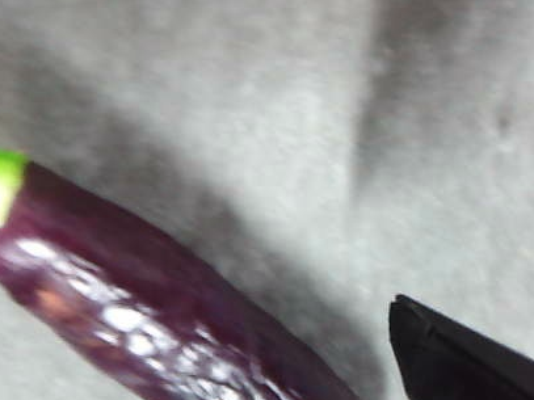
Please tell me the depth of the eggplant at [181, 356] as seen from the camera. Use cm. Use a full sentence.
The eggplant at [181, 356] lies at roughly 13.5 cm from the camera.

How far is the eggplant at [181, 356] laterally from where the fingertips are, in cm? Use a full sentence.
The lateral move that lines the hand up with the eggplant at [181, 356] is 0.2 cm left.

What is the vertical displacement of the eggplant at [181, 356] from the gripper axis in the tool frame, in cm? Use a full sentence.
In the end effector frame, the vertical misalignment between the approach axis and the eggplant at [181, 356] is 0.9 cm down.

